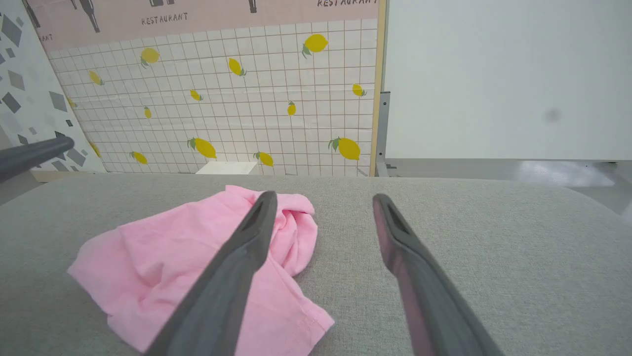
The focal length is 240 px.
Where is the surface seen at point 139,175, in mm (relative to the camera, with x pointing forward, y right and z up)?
(486, -355, 3)

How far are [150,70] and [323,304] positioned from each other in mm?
1038

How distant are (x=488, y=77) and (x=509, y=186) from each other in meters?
0.720

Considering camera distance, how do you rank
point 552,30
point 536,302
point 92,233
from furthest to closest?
point 552,30
point 92,233
point 536,302

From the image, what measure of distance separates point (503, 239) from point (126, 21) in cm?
117.9

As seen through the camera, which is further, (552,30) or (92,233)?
(552,30)

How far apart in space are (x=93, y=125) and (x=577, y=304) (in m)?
1.508

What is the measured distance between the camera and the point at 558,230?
28.5cm

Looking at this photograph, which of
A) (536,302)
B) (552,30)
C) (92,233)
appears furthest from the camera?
(552,30)

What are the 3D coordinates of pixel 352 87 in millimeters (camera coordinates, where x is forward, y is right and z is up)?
(808, 123, 296)

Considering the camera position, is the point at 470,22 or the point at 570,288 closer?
the point at 570,288

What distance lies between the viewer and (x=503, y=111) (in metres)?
0.935

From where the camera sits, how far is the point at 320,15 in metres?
0.723

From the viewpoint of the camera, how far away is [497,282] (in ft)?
0.737

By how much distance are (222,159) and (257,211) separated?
3.326ft

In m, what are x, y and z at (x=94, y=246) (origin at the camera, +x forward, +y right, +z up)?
(0.221, -0.207, -0.065)

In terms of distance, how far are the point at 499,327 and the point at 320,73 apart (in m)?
0.780

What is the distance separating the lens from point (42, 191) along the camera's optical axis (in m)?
0.461

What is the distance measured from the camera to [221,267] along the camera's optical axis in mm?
69

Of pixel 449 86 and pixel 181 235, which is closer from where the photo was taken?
pixel 181 235

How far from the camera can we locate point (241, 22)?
76.4 cm

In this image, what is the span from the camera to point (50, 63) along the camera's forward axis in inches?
35.95

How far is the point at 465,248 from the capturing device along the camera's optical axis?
262 mm
